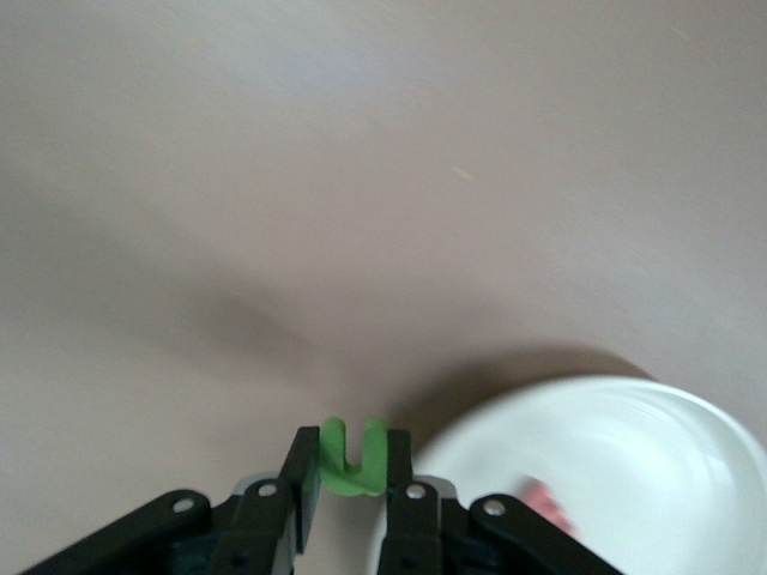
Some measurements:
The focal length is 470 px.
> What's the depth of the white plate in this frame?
9.3 in
